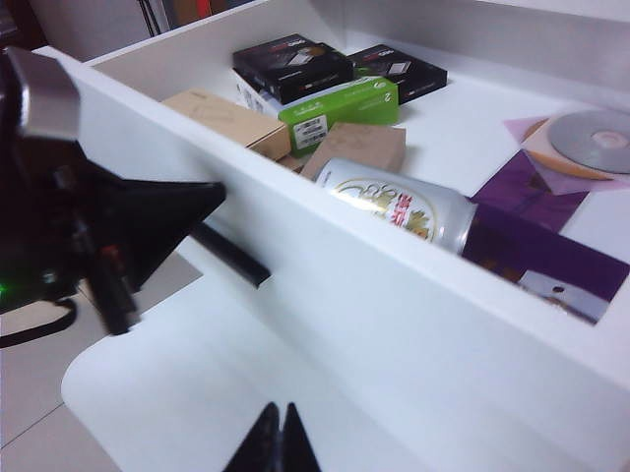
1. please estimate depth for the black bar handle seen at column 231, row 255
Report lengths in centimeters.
34.4
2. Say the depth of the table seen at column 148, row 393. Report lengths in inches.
19.6
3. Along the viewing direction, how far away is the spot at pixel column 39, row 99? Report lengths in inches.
7.4
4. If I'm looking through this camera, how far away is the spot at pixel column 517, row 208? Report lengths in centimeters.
41.6
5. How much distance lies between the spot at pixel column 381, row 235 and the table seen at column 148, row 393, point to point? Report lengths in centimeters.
39.9
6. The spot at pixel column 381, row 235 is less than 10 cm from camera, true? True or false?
False
